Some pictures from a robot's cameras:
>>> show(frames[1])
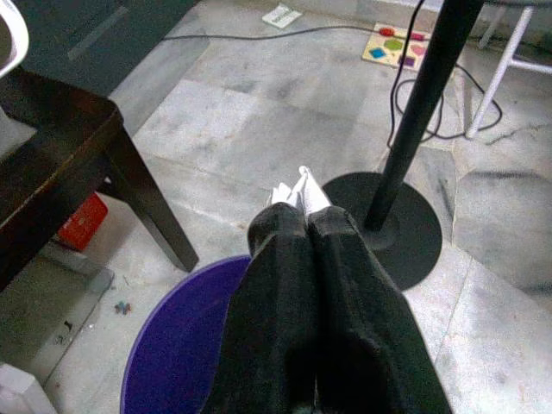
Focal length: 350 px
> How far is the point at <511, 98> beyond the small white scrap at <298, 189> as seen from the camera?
32.3in
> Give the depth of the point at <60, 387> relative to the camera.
25.0in
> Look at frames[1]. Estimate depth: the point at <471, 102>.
36.7in
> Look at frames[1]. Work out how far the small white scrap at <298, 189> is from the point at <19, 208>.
12.4in
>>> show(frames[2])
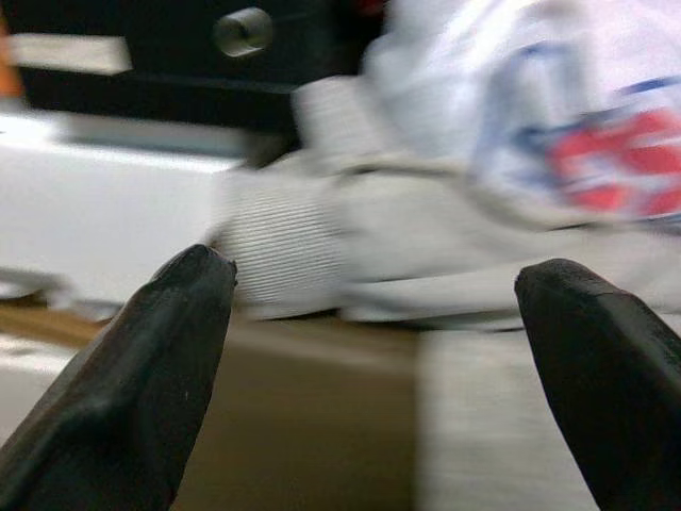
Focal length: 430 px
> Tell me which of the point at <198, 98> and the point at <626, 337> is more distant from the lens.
The point at <198, 98>
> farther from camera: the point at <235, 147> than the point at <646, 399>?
Yep
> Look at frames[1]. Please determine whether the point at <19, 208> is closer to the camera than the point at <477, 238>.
Yep
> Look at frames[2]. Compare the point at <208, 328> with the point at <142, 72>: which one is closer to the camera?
The point at <208, 328>
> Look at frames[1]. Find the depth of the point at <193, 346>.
18.6in
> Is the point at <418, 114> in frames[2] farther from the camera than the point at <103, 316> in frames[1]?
Nope
